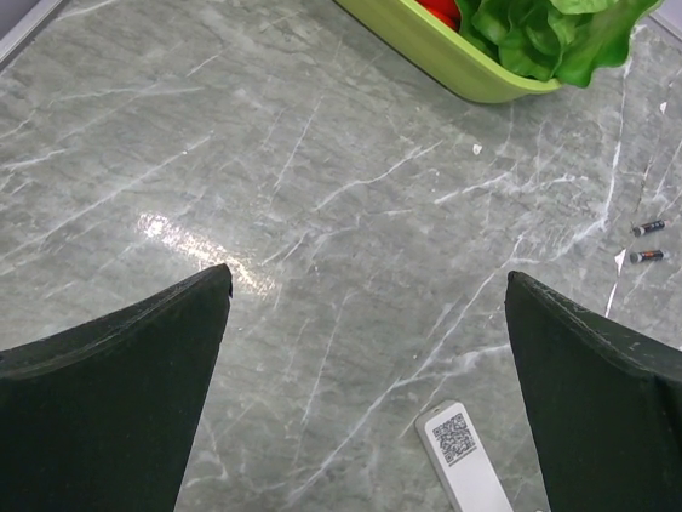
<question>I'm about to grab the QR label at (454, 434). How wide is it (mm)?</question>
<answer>24</answer>
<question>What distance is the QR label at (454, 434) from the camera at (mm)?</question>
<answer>338</answer>
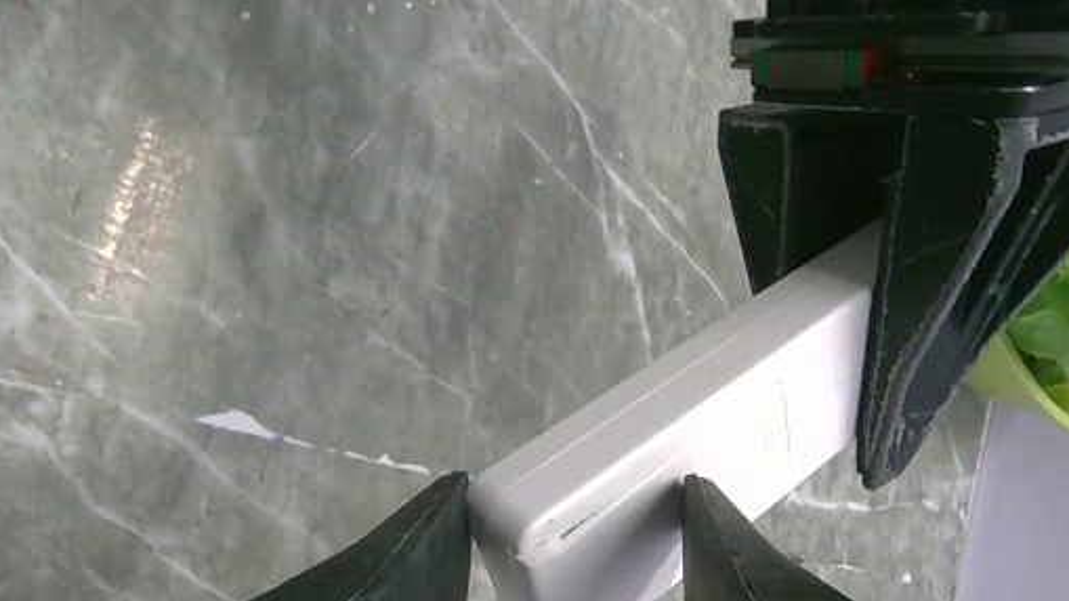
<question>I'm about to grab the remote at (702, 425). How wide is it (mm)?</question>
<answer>37</answer>
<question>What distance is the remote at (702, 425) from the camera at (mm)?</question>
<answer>147</answer>
